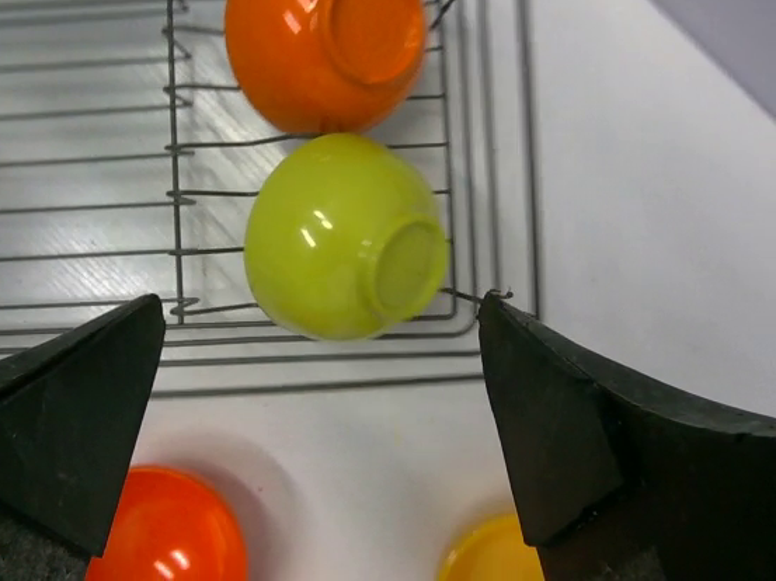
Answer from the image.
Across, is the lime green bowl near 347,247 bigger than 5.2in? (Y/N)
N
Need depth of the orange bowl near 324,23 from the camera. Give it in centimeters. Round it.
about 25cm
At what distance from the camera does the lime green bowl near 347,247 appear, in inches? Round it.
about 9in
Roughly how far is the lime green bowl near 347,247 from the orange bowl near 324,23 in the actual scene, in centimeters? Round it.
about 10cm
